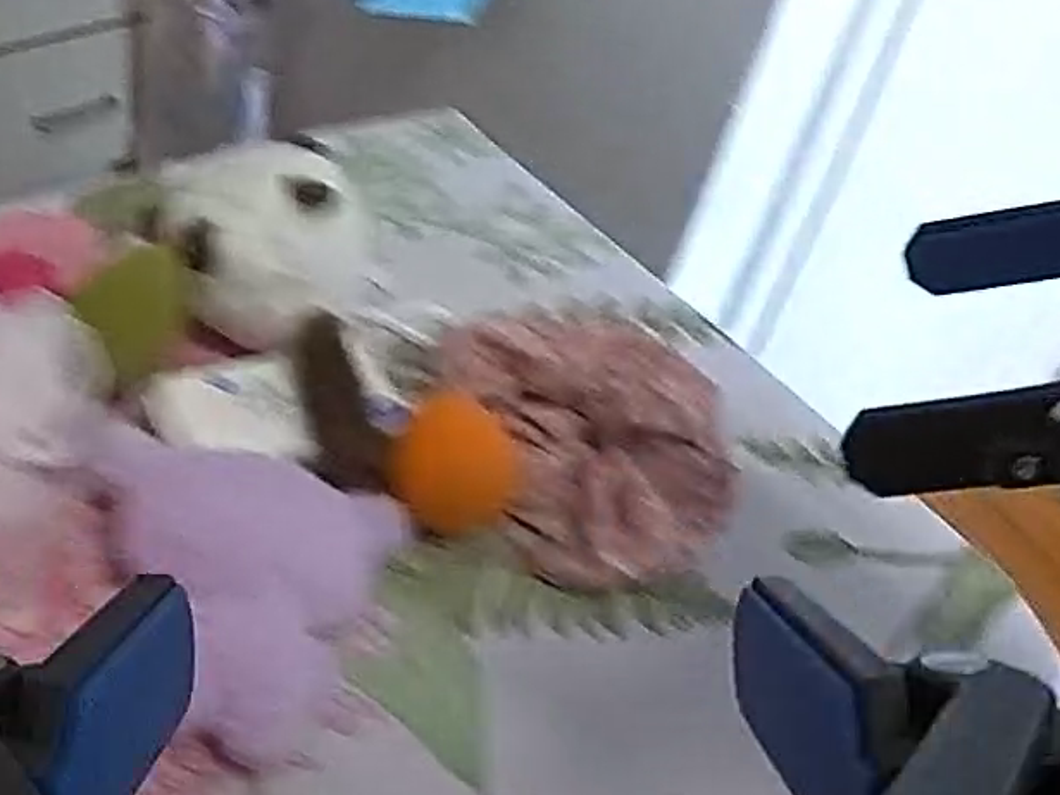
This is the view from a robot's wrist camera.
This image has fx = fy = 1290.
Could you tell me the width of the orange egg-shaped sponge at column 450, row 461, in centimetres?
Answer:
4.3 centimetres
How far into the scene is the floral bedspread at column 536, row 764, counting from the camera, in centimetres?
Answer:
36.2 centimetres
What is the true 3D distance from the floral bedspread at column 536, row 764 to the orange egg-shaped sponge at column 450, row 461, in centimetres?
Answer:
10.0 centimetres
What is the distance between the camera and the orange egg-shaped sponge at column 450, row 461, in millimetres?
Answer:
406 millimetres
